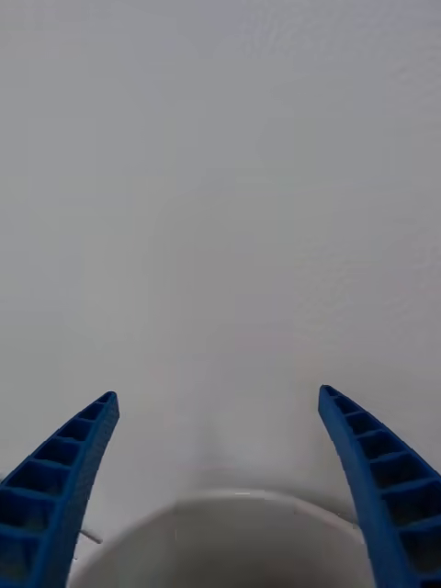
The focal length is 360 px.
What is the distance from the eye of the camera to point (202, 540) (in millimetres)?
229

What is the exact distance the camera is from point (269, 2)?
0.184m

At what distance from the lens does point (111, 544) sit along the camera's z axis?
0.202m

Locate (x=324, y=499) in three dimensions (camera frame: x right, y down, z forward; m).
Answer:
(0.067, 0.126, 0.223)

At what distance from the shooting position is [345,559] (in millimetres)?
196

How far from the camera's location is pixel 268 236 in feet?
0.671

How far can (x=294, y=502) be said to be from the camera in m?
0.210

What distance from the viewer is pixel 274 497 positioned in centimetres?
21.4

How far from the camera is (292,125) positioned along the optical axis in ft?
0.620

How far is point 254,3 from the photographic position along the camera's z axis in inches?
7.38
